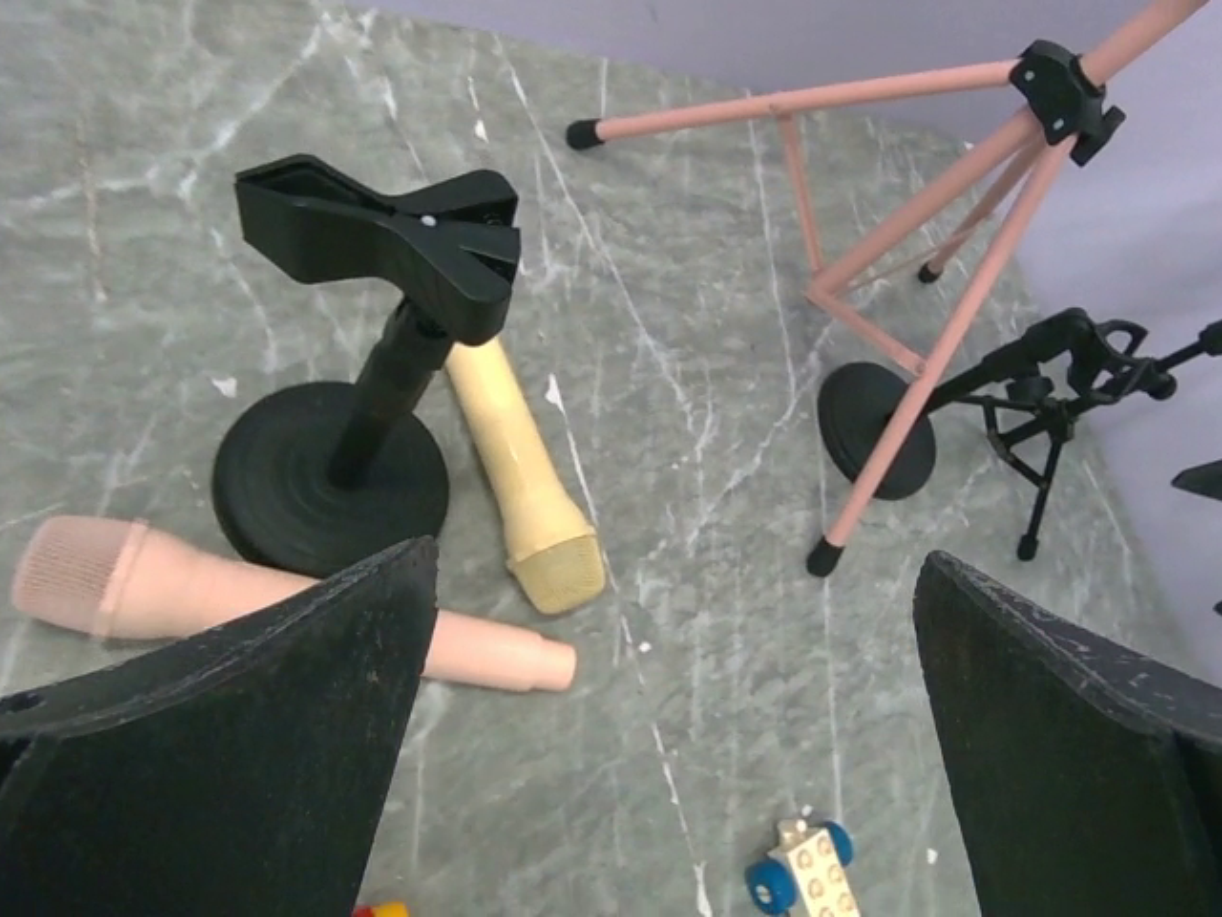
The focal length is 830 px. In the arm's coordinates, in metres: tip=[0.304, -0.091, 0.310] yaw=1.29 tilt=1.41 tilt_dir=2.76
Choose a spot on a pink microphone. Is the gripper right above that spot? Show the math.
Pink microphone: at (115, 581)
Where the gripper would land: (338, 762)
Error right in the picture ≈ -0.101 m
Error up in the picture ≈ 0.050 m
Picture right, in the arm's axes = (cos(yaw), sin(yaw)) = (cos(1.29), sin(1.29)) = (0.277, 0.961)
Picture up, in the arm's axes = (-sin(yaw), cos(yaw)) = (-0.961, 0.277)
Move = error right · picture right + error up · picture up = -0.101 · (0.277, 0.961) + 0.050 · (-0.961, 0.277) = (-0.076, -0.083) m
Target = tip + move = (0.304, -0.091) + (-0.076, -0.083) = (0.228, -0.174) m
Length of the move = √((-0.076)² + (-0.083)²) = 0.113 m
Lined up (within 0.02 m)? 0.113 ≥ 0.02, so no
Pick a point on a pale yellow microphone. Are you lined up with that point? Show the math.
Pale yellow microphone: at (554, 553)
Where the gripper would land: (338, 762)
Error right in the picture ≈ 0.075 m
Error up in the picture ≈ 0.103 m
Picture right, in the arm's axes = (cos(yaw), sin(yaw)) = (cos(1.29), sin(1.29)) = (0.277, 0.961)
Picture up, in the arm's axes = (-sin(yaw), cos(yaw)) = (-0.961, 0.277)
Move = error right · picture right + error up · picture up = 0.075 · (0.277, 0.961) + 0.103 · (-0.961, 0.277) = (-0.078, 0.101) m
Target = tip + move = (0.304, -0.091) + (-0.078, 0.101) = (0.226, 0.010) m
Length of the move = √((-0.078)² + 0.101²) = 0.128 m
Lined up (within 0.02 m)? 0.128 ≥ 0.02, so no
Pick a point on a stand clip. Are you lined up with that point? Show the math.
Stand clip: at (1049, 77)
Where the gripper would land: (338, 762)
Error right in the picture ≈ 0.245 m
Error up in the picture ≈ 0.346 m
Picture right, in the arm's axes = (cos(yaw), sin(yaw)) = (cos(1.29), sin(1.29)) = (0.277, 0.961)
Picture up, in the arm's axes = (-sin(yaw), cos(yaw)) = (-0.961, 0.277)
Move = error right · picture right + error up · picture up = 0.245 · (0.277, 0.961) + 0.346 · (-0.961, 0.277) = (-0.265, 0.331) m
Target = tip + move = (0.304, -0.091) + (-0.265, 0.331) = (0.039, 0.240) m
Length of the move = √((-0.265)² + 0.331²) = 0.424 m
Lined up (within 0.02 m)? 0.424 ≥ 0.02, so no
